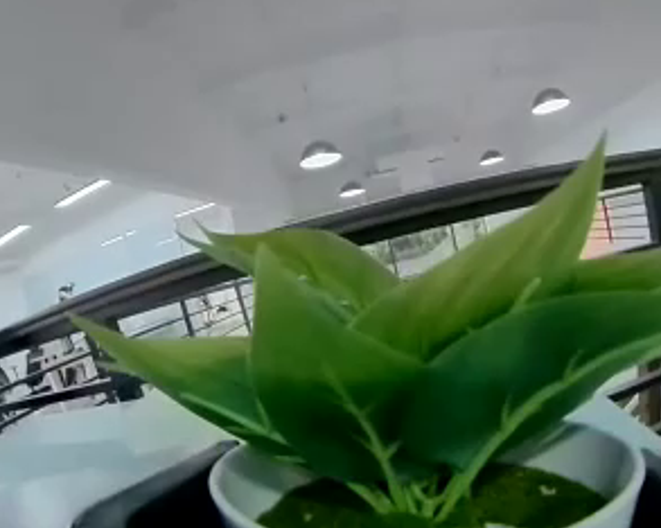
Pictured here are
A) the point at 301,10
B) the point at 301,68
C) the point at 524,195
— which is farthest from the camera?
the point at 301,68

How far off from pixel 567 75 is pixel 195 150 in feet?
18.640

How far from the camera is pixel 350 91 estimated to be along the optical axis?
16.961ft

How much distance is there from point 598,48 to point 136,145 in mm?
5882

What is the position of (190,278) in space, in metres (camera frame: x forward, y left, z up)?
(0.760, 0.309, -0.030)

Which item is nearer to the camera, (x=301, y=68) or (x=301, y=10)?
(x=301, y=10)

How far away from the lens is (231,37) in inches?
144.56

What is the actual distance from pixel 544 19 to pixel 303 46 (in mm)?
3209

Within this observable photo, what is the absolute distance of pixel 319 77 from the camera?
475.8cm

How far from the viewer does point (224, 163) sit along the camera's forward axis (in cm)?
549.2

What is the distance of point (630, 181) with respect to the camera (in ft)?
1.879

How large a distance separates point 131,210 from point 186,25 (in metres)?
3.407

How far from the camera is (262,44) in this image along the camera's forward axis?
12.815ft

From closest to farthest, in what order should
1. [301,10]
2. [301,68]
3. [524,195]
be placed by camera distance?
[524,195], [301,10], [301,68]

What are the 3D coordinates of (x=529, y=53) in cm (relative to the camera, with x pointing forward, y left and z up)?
(418.2, -282.9, 334.5)

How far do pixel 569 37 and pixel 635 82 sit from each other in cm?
128.5

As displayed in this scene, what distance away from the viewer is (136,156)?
354.9 centimetres

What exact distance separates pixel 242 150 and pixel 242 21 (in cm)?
280.0

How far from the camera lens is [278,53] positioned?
13.488 feet

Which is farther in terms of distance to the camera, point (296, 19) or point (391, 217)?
point (296, 19)

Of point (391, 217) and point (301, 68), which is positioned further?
point (301, 68)

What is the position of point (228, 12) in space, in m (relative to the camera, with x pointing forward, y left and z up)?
(3.280, 1.199, 2.638)

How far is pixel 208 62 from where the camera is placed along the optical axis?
13.168 ft
